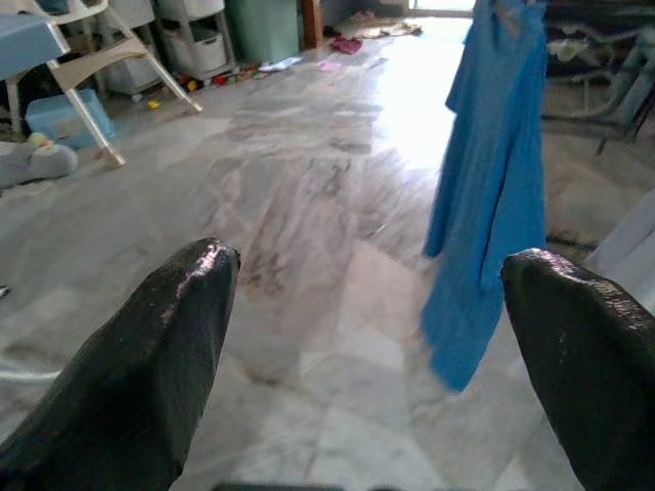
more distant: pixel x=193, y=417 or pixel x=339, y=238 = Pixel x=339, y=238.
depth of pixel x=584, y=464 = 7.2 cm.
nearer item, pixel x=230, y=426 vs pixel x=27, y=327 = Pixel x=230, y=426.
